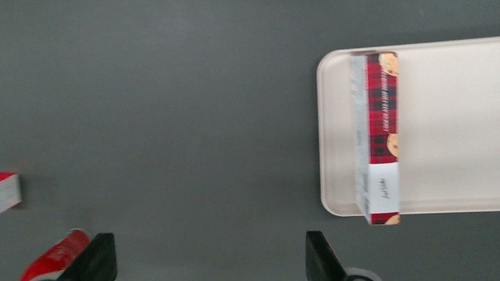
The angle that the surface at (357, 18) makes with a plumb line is 90 degrees.
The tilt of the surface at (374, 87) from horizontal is 2 degrees.
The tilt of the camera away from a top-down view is 14 degrees.
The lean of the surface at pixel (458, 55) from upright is 90 degrees.
